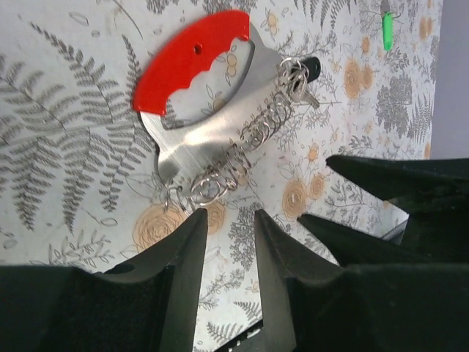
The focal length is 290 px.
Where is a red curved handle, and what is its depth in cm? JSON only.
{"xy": [189, 54], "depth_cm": 18.1}
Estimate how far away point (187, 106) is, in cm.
19.1
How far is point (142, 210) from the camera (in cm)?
17.7
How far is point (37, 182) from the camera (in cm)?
13.8
